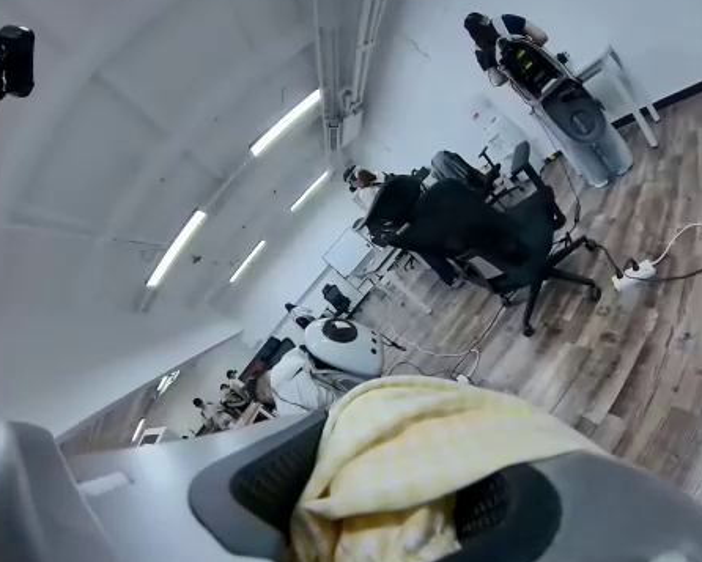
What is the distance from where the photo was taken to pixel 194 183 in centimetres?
315.1

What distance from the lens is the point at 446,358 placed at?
5.029 ft

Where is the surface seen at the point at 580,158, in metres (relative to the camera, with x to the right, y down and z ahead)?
(1.576, -0.912, 1.145)

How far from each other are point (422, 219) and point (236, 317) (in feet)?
16.894

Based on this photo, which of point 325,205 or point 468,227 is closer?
point 468,227

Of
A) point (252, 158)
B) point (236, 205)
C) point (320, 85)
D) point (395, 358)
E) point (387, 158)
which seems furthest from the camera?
point (387, 158)

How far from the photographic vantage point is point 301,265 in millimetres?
5000

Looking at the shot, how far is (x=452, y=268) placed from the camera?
85.71 inches

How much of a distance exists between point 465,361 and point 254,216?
5.048 metres

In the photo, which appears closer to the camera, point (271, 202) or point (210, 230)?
point (210, 230)

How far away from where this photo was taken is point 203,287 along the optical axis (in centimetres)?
506.5

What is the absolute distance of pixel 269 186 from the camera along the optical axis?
15.473 feet

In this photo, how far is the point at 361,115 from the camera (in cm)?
421.4

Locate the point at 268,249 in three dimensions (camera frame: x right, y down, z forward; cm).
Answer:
(-177.4, -68.3, 502.7)

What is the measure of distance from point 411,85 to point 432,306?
3.228 metres

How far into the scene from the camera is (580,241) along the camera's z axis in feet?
3.122

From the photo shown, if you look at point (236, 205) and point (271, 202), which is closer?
point (236, 205)

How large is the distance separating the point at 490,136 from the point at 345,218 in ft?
10.478

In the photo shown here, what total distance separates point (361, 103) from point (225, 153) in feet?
8.214

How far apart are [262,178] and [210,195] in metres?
1.080

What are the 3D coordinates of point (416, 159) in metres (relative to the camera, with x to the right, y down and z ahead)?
(1.238, -2.403, 4.319)

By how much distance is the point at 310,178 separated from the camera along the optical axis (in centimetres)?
502.0

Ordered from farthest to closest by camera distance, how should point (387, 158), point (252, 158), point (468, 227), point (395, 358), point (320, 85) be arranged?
point (387, 158) → point (252, 158) → point (320, 85) → point (395, 358) → point (468, 227)
